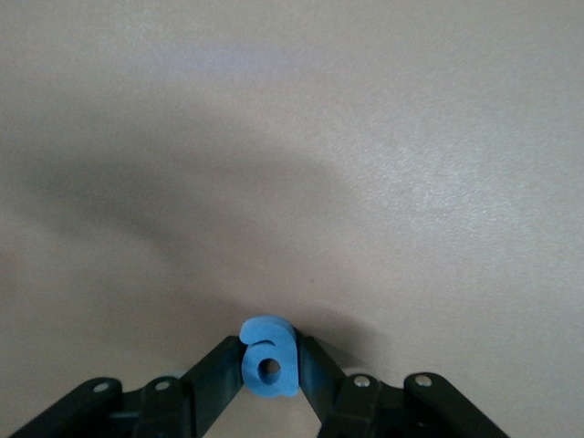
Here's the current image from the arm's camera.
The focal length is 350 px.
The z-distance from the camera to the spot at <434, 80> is 5 inches.
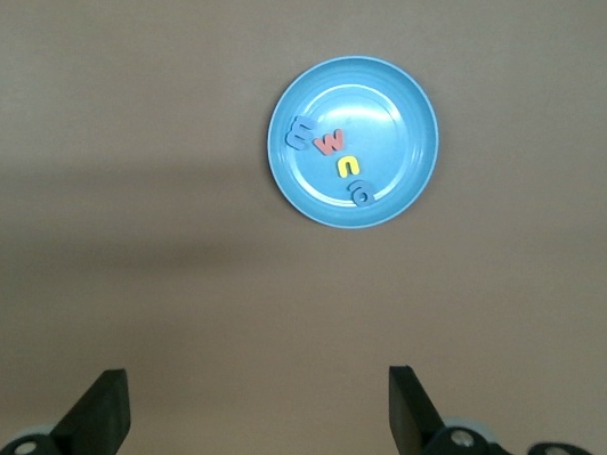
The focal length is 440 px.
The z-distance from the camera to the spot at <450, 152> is 21 inches.
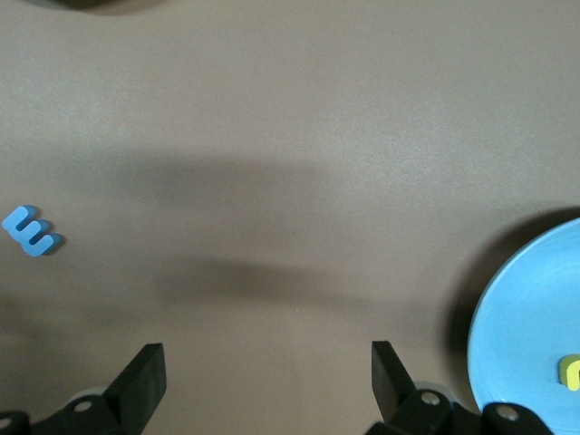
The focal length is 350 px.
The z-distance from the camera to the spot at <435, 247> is 10 inches.
